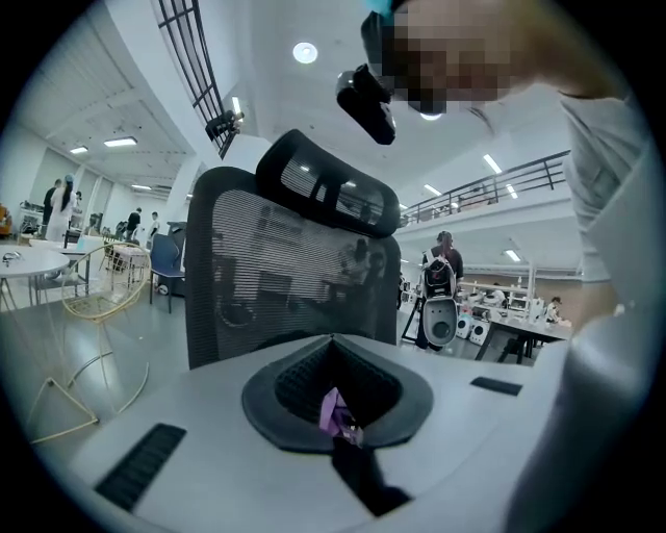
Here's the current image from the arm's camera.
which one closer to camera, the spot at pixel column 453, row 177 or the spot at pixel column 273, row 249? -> the spot at pixel column 273, row 249
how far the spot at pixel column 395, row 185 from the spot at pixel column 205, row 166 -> around 6.9m
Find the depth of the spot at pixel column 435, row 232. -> around 3.6m
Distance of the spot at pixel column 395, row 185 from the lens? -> around 6.4m
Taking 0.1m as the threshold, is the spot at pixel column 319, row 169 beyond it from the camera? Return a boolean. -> true
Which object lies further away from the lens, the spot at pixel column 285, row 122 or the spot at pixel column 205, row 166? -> the spot at pixel column 285, row 122
